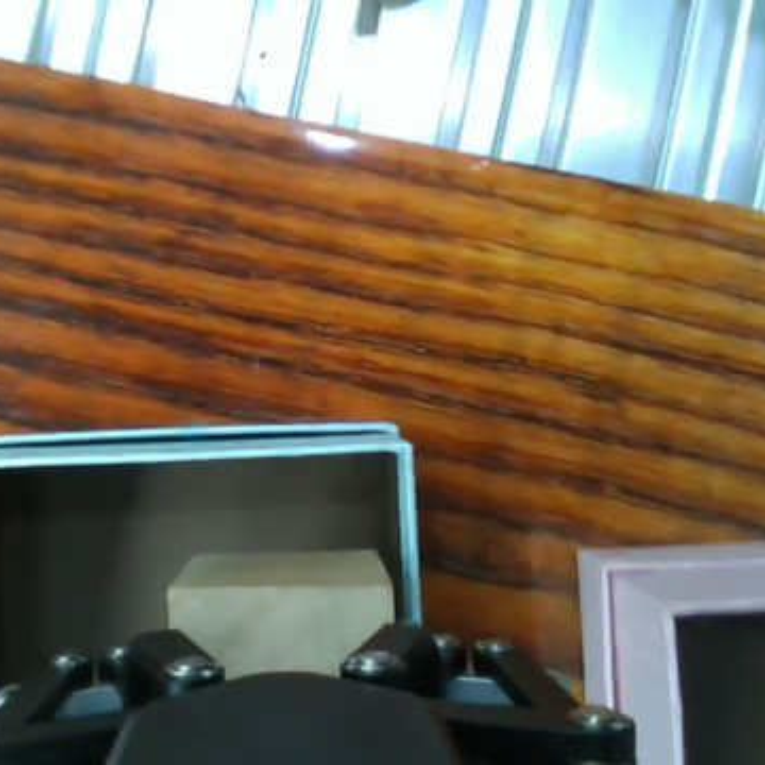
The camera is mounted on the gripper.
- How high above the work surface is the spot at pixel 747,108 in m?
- 0.000 meters
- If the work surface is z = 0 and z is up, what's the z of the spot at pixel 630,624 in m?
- 0.056 meters
